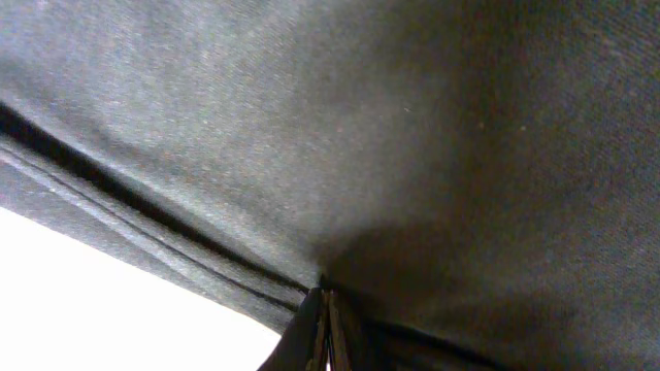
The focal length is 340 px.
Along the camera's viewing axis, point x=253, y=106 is 8 cm out.
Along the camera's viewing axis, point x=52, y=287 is 14 cm out.
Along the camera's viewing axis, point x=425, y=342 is 10 cm out.
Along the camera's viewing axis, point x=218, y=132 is 9 cm out.
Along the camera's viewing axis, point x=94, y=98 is 10 cm out.
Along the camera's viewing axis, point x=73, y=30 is 9 cm out.
